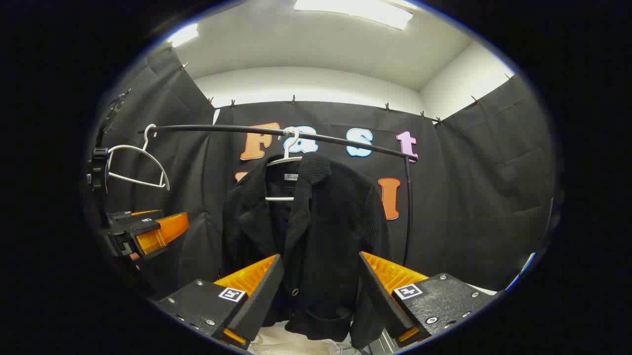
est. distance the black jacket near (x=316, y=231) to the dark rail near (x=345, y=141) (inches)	11
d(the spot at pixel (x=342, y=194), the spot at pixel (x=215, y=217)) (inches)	42
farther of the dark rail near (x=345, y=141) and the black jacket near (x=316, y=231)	dark rail
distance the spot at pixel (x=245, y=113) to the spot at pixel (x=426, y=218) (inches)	69
